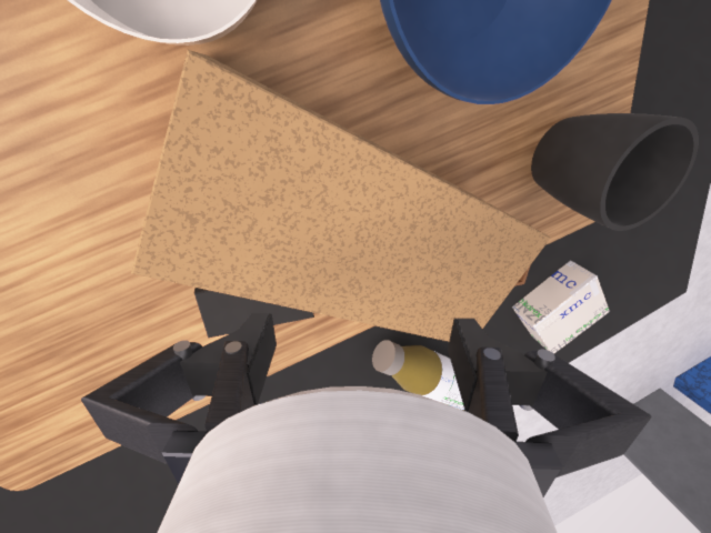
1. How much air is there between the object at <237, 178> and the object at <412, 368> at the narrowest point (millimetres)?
59 mm.
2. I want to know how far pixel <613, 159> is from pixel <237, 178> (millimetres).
229 mm.
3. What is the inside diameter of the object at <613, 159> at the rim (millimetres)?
69 mm.
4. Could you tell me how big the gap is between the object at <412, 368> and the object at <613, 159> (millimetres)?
177 mm.
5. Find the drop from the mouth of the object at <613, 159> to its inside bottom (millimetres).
73 mm.
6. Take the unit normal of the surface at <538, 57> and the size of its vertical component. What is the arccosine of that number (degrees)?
66°.
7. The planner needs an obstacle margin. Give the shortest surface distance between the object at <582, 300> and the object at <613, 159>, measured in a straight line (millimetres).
94 mm.
